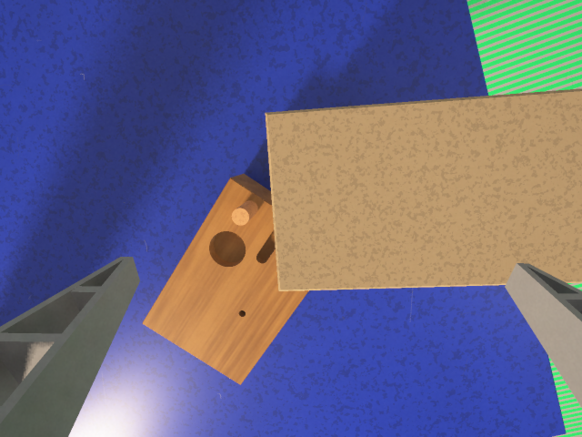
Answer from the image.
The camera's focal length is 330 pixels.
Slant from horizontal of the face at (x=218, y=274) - 0 deg
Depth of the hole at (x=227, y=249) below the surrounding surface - 1.2 cm
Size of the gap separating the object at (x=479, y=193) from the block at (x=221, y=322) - 0.8 cm
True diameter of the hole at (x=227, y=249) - 3.1 cm
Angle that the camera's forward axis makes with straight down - 12 deg
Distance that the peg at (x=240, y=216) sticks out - 3.5 cm
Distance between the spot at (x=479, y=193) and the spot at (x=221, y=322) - 24.1 cm
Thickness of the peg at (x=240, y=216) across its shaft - 1.2 cm
